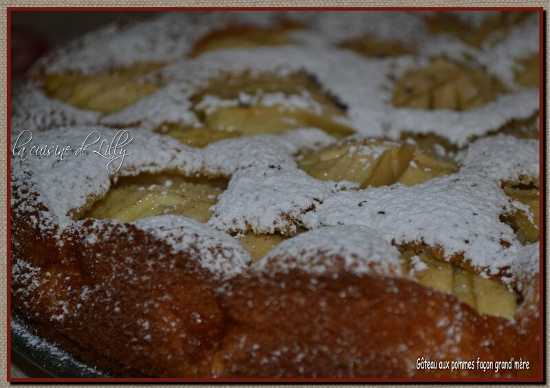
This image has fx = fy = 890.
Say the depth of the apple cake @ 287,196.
about 317 mm

